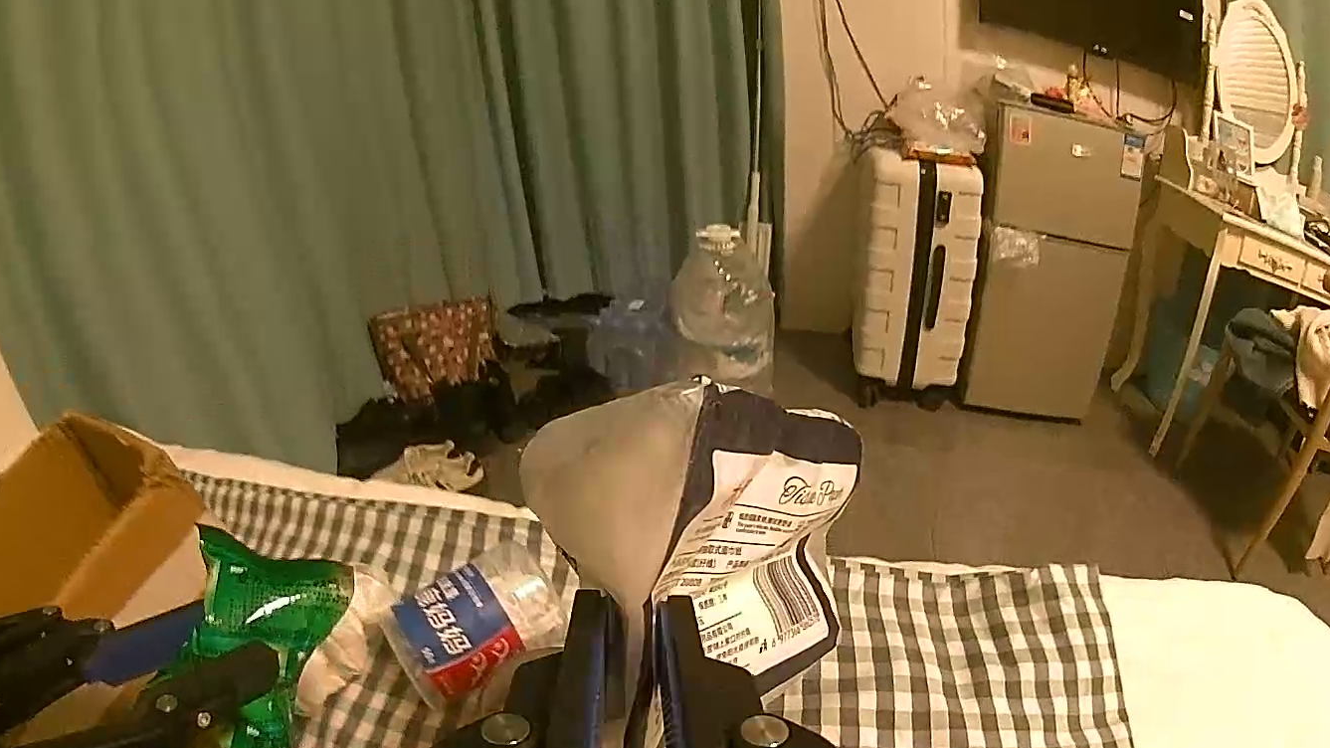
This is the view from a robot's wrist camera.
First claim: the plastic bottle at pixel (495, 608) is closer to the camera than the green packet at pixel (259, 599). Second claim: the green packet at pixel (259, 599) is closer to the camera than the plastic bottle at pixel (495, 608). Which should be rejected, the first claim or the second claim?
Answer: The first claim.
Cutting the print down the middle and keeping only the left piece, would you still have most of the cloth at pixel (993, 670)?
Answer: No.
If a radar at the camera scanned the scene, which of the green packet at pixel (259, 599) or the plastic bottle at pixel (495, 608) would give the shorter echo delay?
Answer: The green packet.
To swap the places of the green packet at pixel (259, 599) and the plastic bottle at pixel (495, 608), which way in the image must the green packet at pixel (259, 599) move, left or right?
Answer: Right.
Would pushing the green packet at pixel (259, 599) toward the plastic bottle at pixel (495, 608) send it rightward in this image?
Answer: Yes.
